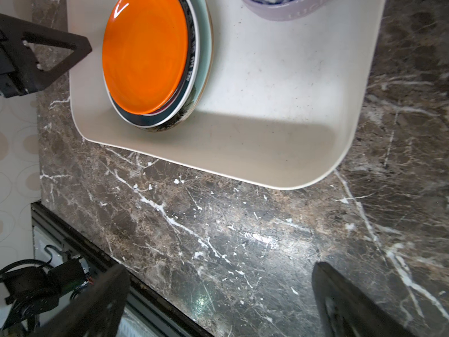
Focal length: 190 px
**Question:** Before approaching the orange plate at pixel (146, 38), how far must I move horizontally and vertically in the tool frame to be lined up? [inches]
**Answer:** left: 3.9 in; up: 4.5 in

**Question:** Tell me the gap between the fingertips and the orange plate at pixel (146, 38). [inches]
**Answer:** 11.4 in

